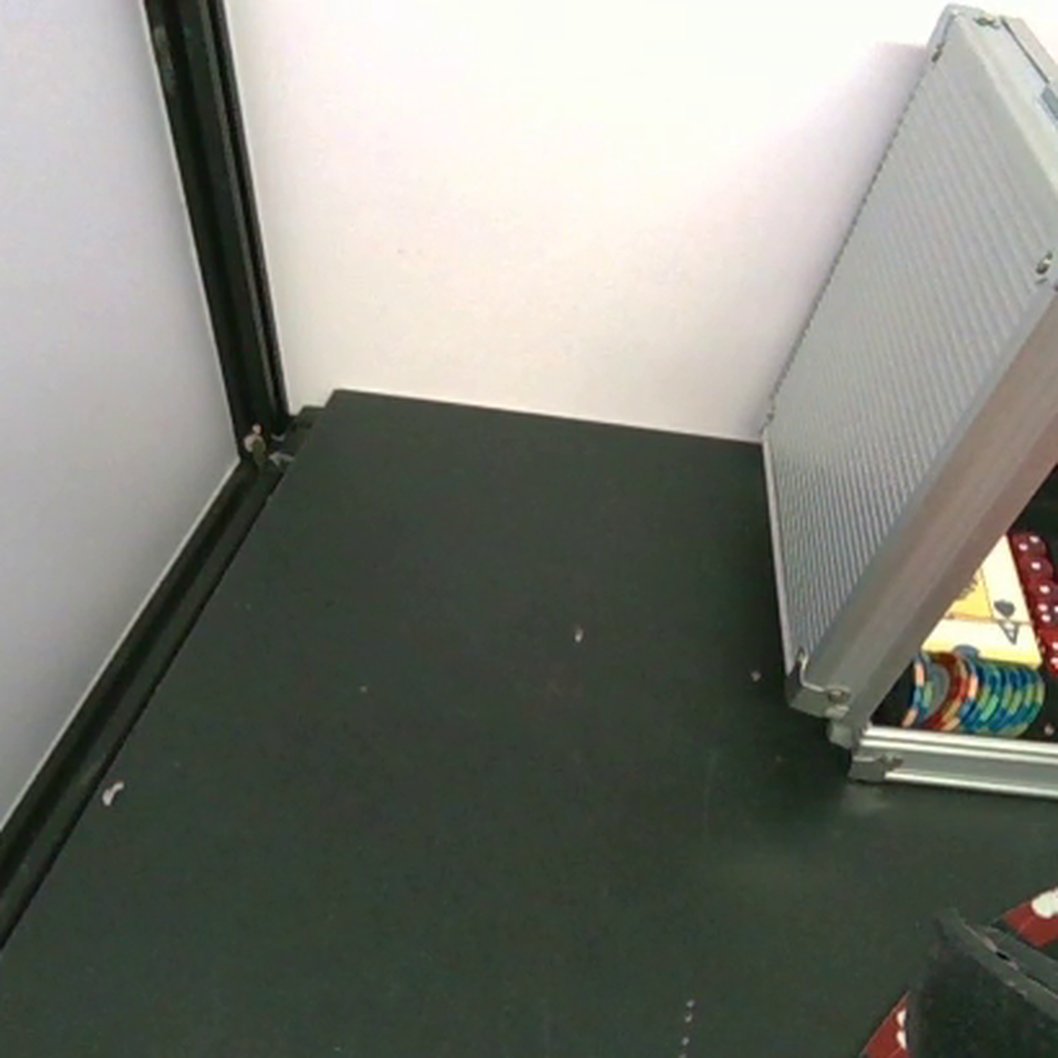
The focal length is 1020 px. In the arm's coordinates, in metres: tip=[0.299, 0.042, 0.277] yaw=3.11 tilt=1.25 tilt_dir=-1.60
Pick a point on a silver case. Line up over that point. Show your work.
Silver case: pixel (956, 388)
Where the gripper would land: below the image
Gap right in the image ≈ 0.159 m
Gap up in the image ≈ 0.239 m
Image right, in the arm's axes = (cos(yaw), sin(yaw)) = (cos(3.11), sin(3.11)) = (-1.000, 0.032)
Image up, in the arm's axes = (-sin(yaw), cos(yaw)) = (-0.032, -1.000)
Move = gap right × image right + gap up × image up = 0.159 × (-1.000, 0.032) + 0.239 × (-0.032, -1.000) = (-0.167, -0.234) m
Target = tip + move = (0.299, 0.042) + (-0.167, -0.234) = (0.132, -0.192) m
Length of the move = √((-0.167)² + (-0.234)²) = 0.287 m
Lined up to begin with (within 0.02 m)? 0.287 ≥ 0.02, so no
